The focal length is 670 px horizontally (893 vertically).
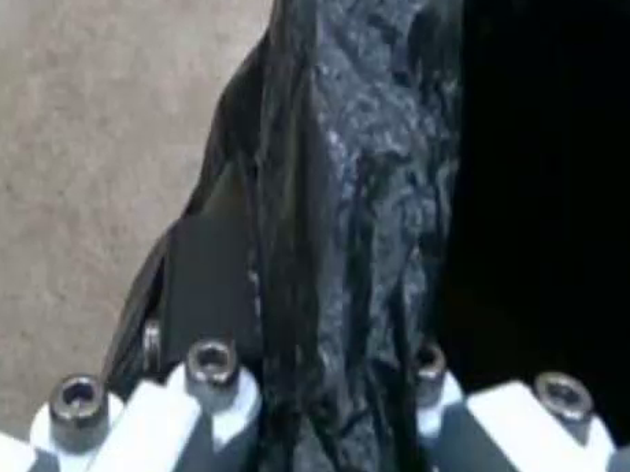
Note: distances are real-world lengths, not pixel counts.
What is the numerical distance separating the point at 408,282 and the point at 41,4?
583 millimetres

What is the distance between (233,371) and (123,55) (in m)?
0.543

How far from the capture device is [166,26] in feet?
2.050

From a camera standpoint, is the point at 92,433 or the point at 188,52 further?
the point at 188,52

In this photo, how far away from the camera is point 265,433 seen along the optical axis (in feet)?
0.310

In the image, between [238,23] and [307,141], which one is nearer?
[307,141]

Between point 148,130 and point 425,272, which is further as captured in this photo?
point 148,130

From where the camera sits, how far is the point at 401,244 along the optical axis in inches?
3.95

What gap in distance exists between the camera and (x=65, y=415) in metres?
0.088

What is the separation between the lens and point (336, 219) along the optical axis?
0.321 ft

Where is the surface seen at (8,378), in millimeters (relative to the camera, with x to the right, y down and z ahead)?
(-212, 75, 443)

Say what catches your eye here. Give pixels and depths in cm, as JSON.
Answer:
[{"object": "black bag liner", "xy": [362, 167], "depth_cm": 10.2}]

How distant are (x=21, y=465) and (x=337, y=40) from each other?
67 millimetres

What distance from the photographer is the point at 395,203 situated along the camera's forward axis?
10.2 centimetres

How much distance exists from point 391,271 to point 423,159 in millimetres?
16

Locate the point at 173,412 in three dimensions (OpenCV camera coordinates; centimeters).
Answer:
(-1.8, 1.7, 8.5)

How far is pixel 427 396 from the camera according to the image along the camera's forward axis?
3.93 inches

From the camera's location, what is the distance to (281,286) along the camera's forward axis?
0.100 metres
